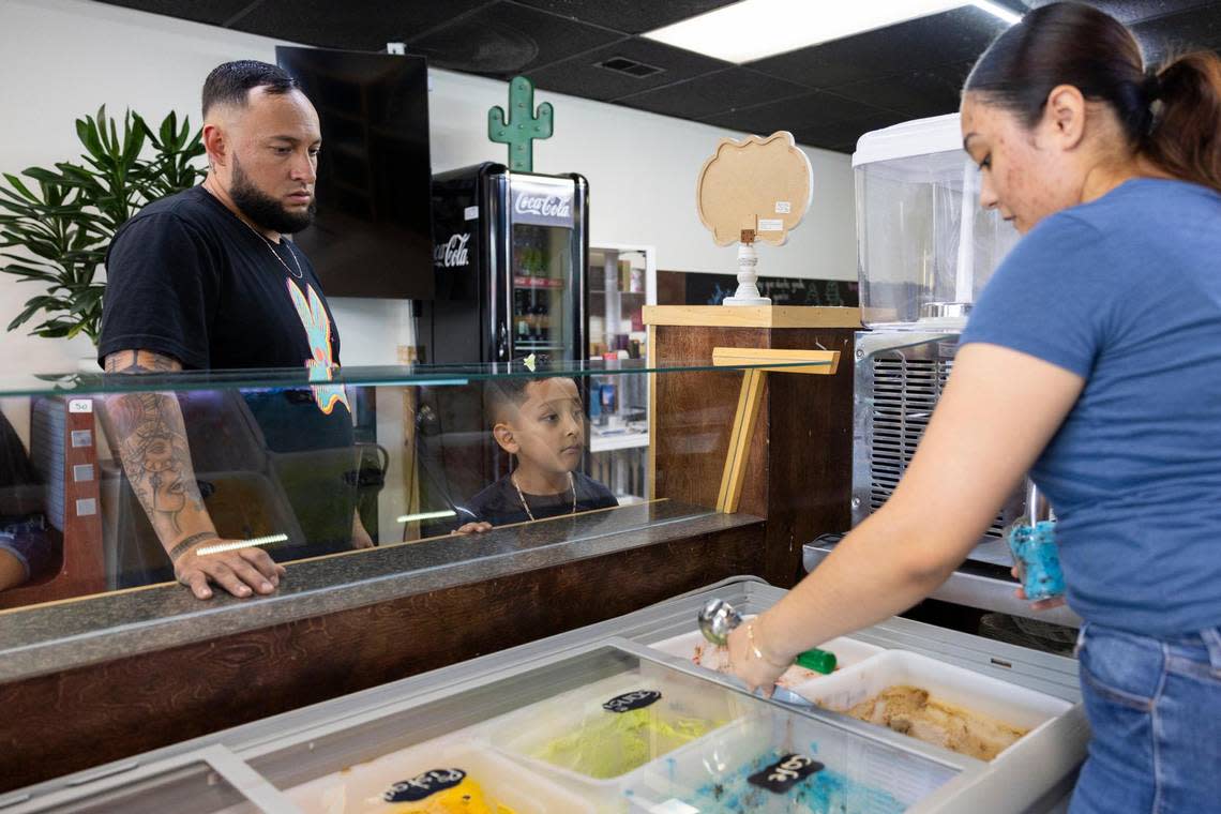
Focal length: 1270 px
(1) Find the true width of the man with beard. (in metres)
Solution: Around 0.41m
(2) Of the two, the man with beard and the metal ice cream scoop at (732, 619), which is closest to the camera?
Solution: The metal ice cream scoop
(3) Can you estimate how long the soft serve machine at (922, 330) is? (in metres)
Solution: Around 0.82m
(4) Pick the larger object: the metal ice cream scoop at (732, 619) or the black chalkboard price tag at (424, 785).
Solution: The metal ice cream scoop
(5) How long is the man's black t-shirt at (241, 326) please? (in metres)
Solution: Around 0.68m
